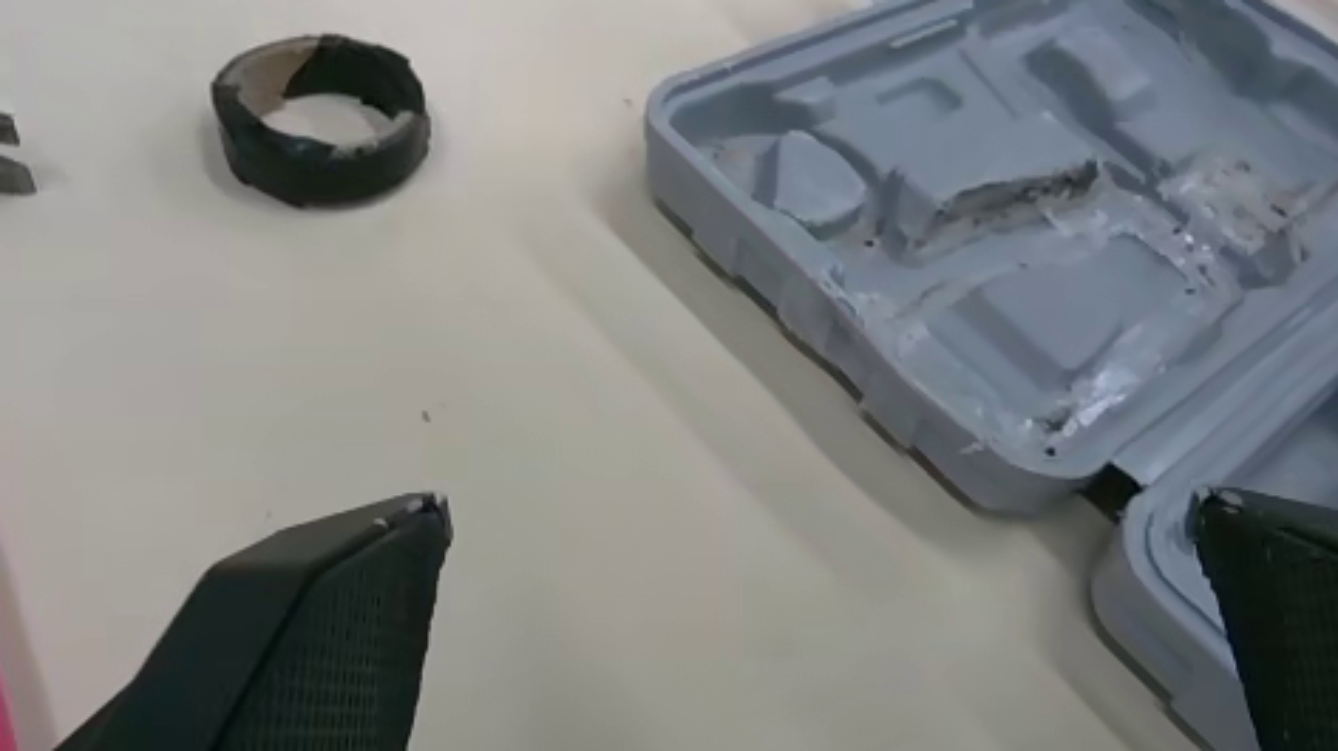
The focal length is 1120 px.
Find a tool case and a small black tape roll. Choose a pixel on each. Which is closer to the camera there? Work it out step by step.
Tool case: pixel (1115, 236), depth ≈ 25.6 cm
Small black tape roll: pixel (301, 171), depth ≈ 21.4 cm
Depths: 21.4 < 25.6
Answer: small black tape roll
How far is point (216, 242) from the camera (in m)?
0.213
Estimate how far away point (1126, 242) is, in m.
0.256
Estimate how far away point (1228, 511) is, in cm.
9.6
